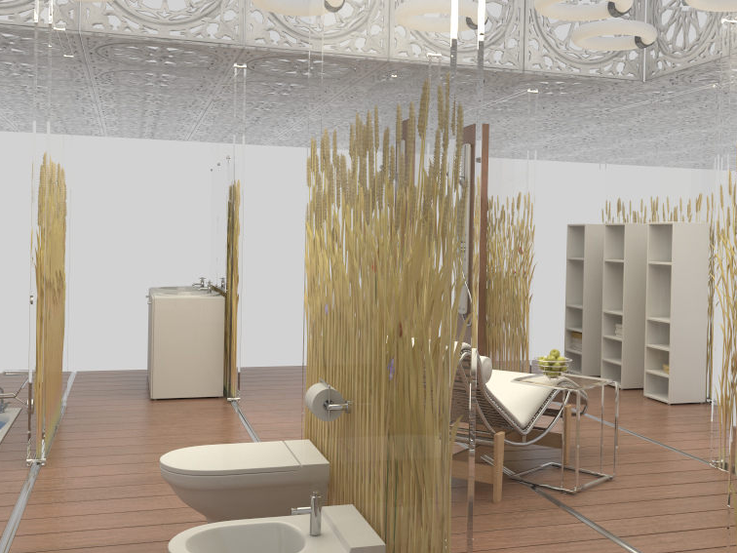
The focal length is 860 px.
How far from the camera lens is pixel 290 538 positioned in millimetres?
2798

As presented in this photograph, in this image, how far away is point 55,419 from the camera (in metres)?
5.51

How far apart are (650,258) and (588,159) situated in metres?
8.43

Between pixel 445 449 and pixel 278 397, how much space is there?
4985 millimetres

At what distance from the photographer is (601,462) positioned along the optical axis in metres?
4.72

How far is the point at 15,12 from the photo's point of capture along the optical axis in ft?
21.3

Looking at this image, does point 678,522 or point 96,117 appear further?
point 96,117

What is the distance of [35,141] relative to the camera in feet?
15.6

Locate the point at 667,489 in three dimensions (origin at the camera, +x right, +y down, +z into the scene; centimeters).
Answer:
(158, 112, 452)

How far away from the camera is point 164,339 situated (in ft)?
22.3

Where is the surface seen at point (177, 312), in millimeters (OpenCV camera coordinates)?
(-1477, 278, 6809)

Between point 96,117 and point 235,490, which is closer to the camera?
point 235,490

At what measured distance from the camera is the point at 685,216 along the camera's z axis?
23.7ft

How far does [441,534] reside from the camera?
7.04ft

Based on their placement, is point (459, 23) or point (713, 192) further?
point (713, 192)

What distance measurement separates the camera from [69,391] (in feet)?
23.5

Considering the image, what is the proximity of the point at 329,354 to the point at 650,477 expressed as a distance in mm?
2351

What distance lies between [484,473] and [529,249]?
3392mm

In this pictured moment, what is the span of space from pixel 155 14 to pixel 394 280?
16.4 ft

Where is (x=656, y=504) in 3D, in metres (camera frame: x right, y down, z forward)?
(1.43, 1.13, 4.25)

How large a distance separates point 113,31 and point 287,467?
4610 mm

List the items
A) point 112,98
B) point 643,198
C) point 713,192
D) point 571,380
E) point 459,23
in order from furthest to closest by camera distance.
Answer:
point 112,98
point 643,198
point 713,192
point 571,380
point 459,23

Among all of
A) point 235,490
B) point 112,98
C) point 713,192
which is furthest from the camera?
point 112,98
